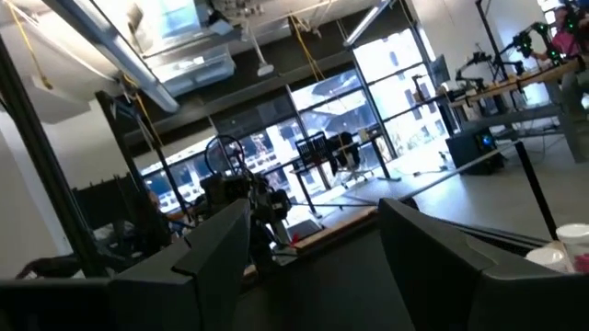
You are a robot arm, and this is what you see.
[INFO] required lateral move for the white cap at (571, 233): right
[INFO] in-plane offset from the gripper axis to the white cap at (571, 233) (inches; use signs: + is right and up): [9.5, -3.8]
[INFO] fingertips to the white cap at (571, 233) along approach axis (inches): 5.3
